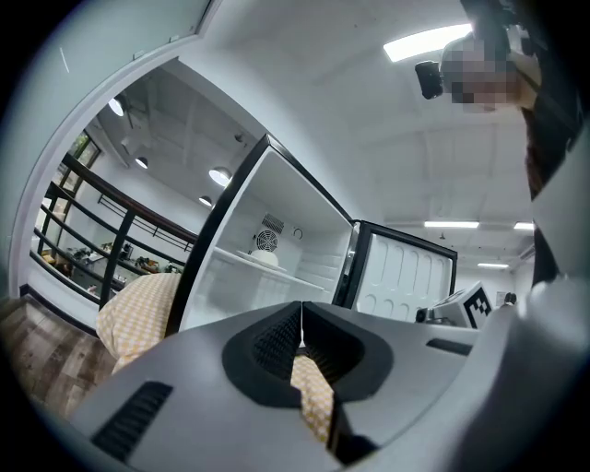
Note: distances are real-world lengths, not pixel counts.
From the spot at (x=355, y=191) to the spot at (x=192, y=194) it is 4.2 meters.
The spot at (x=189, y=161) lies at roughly 3.0 meters from the camera.
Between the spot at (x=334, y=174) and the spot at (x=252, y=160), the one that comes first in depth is the spot at (x=252, y=160).
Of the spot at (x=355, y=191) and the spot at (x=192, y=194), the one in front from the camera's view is the spot at (x=355, y=191).
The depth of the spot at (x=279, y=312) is 0.1 meters.
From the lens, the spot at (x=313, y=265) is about 0.5 meters away.
